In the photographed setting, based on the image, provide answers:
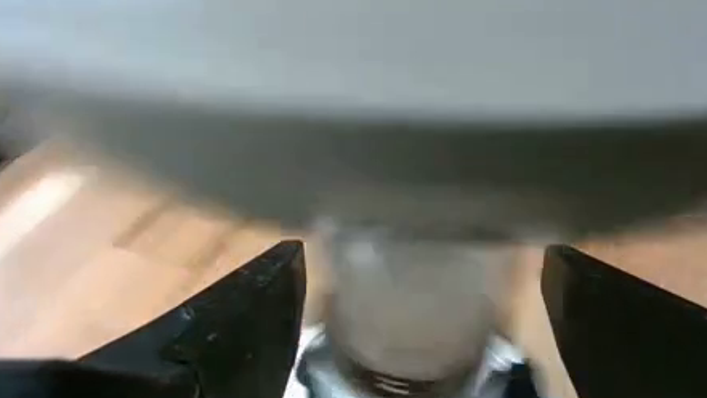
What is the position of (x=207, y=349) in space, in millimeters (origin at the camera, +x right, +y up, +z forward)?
(-17, -18, 63)

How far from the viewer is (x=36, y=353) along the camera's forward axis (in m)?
0.195

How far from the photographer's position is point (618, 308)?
0.249 feet

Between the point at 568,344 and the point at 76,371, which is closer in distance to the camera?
the point at 76,371

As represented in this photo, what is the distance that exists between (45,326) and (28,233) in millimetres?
59

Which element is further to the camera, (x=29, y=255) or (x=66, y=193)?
(x=66, y=193)

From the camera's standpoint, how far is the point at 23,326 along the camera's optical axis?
0.203 metres

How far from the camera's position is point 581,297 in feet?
0.284

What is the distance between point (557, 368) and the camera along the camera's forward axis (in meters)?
0.183

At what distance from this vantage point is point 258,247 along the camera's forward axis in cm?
22.9

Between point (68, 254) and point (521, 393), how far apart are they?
0.194 m

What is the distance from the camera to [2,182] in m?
0.267

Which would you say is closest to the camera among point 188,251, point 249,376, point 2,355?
point 249,376

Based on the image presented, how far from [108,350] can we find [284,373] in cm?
3.6

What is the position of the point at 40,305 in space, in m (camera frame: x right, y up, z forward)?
(-0.125, -0.043, 0.211)

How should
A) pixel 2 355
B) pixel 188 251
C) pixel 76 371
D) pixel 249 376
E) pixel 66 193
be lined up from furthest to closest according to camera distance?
pixel 66 193, pixel 188 251, pixel 2 355, pixel 249 376, pixel 76 371

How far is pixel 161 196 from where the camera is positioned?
0.837ft

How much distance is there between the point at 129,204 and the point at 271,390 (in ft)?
0.636

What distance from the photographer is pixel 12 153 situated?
284mm

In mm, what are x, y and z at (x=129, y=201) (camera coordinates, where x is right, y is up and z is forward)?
(-109, -1, 253)

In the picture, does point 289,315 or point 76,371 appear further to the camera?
point 289,315

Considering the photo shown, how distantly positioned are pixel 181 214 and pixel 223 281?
6.76 inches

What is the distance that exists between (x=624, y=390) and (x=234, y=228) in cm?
18.9
